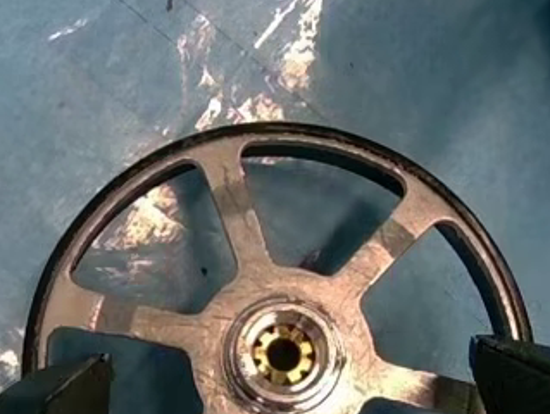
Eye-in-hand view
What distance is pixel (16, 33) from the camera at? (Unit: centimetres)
13.9 centimetres or so.
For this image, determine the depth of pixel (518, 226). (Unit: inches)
The camera is 6.1 inches from pixel (518, 226).
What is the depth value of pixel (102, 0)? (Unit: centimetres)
Estimated at 14.4 centimetres.
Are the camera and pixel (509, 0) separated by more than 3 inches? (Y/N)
Y
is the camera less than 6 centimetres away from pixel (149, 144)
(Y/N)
N
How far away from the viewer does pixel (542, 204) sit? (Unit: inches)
About 6.2 inches.
